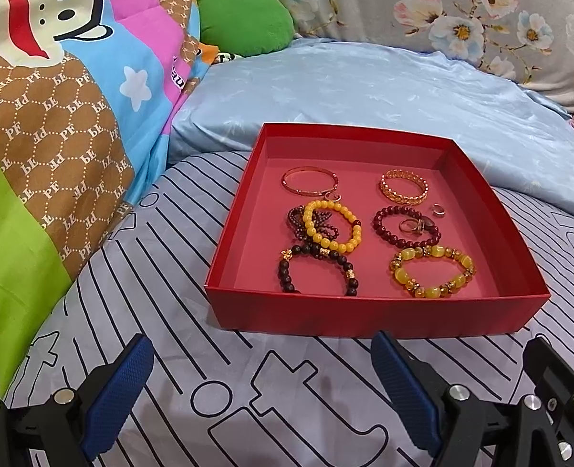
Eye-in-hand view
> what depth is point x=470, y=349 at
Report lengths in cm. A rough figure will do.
17 centimetres
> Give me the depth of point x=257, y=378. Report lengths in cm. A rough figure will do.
17 centimetres
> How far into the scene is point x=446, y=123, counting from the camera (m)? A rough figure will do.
0.40 metres
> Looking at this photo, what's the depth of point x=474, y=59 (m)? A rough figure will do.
0.81 metres
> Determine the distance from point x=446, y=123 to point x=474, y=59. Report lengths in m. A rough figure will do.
0.80 metres
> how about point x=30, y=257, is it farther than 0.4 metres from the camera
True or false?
false
